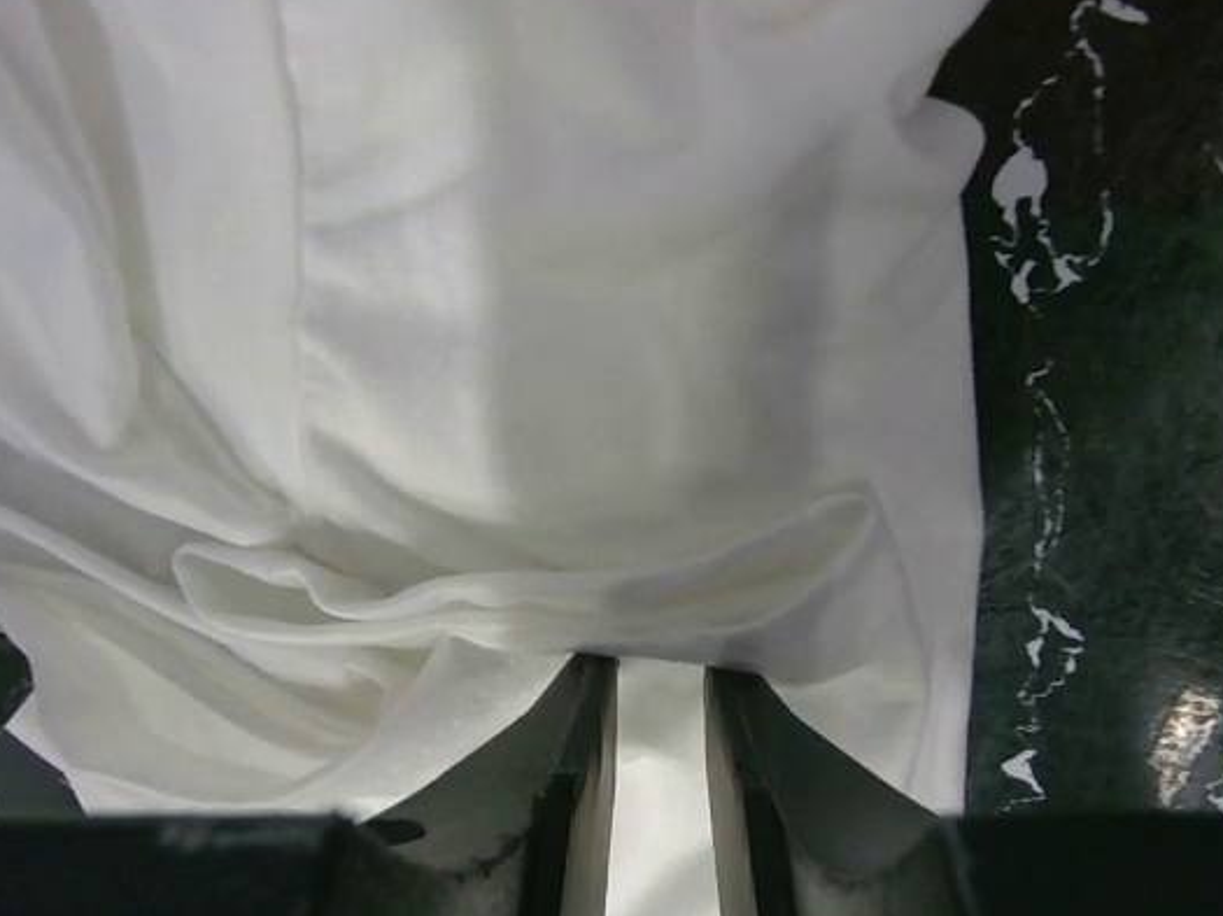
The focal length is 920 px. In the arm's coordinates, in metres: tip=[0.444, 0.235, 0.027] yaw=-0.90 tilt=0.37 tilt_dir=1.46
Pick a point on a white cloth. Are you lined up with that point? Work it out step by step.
White cloth: pixel (404, 336)
Spot straight below the gripper: (657, 657)
Offset right in the picture: about -0.031 m
Offset up in the picture: about 0.055 m
Picture right, in the arm's axes = (cos(yaw), sin(yaw)) = (cos(-0.90), sin(-0.90)) = (0.622, -0.783)
Picture up, in the arm's axes = (-sin(yaw), cos(yaw)) = (0.783, 0.622)
Move = offset right * picture right + offset up * picture up = -0.031 * (0.622, -0.783) + 0.055 * (0.783, 0.622) = (0.024, 0.058) m
Goal = tip + move = (0.444, 0.235) + (0.024, 0.058) = (0.468, 0.293) m
Length of the move = sqrt(0.024^2 + 0.058^2) = 0.063 m
Lined up (within 0.02 m)? 0.063 >= 0.02, so no
